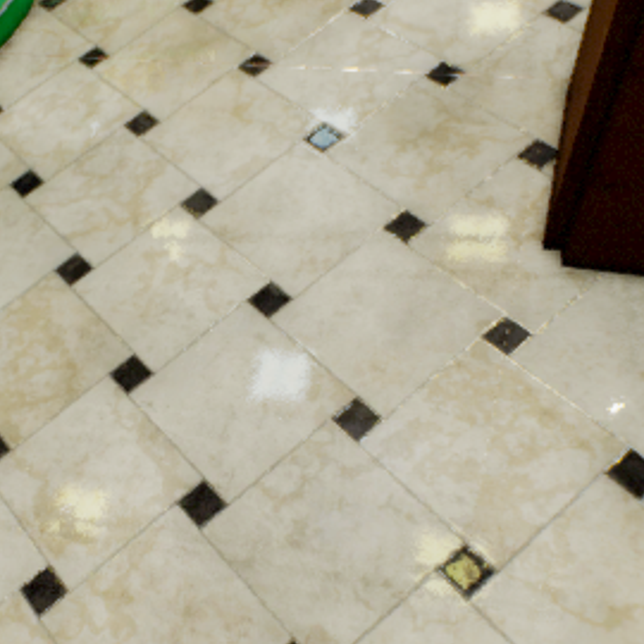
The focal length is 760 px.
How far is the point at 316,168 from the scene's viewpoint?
8.00ft

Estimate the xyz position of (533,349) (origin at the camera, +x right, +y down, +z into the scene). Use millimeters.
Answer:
(503, 79, 2048)

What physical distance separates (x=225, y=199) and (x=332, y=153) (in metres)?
0.36

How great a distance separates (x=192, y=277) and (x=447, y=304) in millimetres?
715

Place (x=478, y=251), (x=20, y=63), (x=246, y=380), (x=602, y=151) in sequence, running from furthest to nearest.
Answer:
(x=20, y=63), (x=478, y=251), (x=246, y=380), (x=602, y=151)

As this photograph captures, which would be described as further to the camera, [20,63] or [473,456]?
[20,63]

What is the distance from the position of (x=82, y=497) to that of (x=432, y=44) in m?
1.85

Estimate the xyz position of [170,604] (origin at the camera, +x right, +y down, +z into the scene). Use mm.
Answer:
(-357, 664, 1705)

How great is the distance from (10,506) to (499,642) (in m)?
1.21

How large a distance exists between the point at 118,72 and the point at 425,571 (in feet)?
6.67

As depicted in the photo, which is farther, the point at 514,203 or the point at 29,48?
the point at 29,48

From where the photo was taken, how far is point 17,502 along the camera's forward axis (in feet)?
6.09

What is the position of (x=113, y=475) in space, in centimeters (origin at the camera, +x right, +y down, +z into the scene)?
(-55, 40, 189)

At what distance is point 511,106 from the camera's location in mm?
2520

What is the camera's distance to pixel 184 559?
1765 millimetres

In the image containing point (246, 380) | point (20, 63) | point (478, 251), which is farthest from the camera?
point (20, 63)

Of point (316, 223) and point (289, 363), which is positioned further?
point (316, 223)

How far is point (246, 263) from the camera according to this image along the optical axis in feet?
7.38

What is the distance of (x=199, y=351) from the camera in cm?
209

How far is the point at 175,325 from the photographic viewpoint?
84.3 inches

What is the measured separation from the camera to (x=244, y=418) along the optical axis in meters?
1.97

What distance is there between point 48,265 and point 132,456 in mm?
739

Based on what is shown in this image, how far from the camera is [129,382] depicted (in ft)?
6.70
